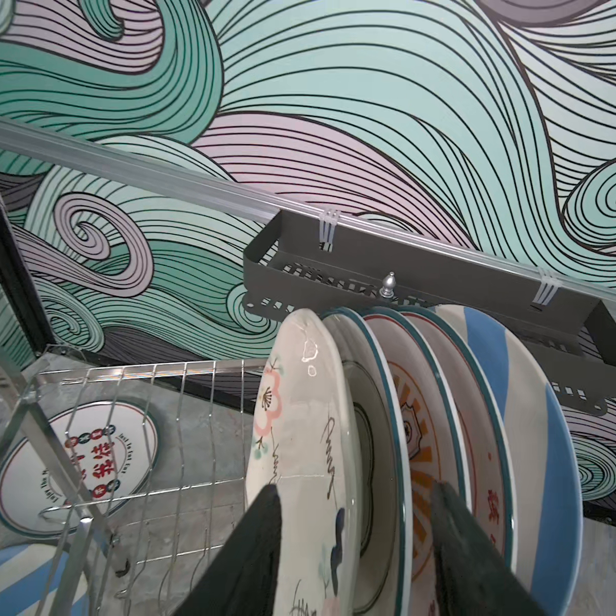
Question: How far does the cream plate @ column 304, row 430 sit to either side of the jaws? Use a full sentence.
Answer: The lateral offset of the cream plate @ column 304, row 430 from the gripper fingertips is 2.5 cm to the left.

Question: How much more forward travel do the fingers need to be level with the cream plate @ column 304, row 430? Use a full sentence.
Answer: Along the tool axis, the cream plate @ column 304, row 430 sits beyond the tool tip by 7.6 cm.

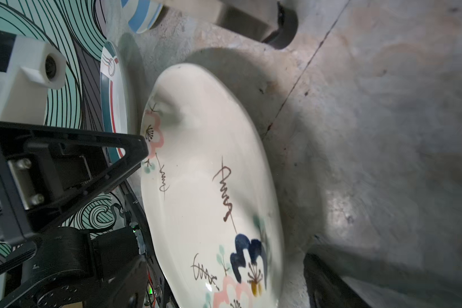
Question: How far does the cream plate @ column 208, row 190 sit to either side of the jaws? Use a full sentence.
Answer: The lateral offset of the cream plate @ column 208, row 190 from the gripper fingertips is 1.1 cm to the left.

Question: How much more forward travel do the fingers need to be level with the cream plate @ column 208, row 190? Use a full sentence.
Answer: Along the tool axis, the cream plate @ column 208, row 190 sits beyond the tool tip by 5.8 cm.

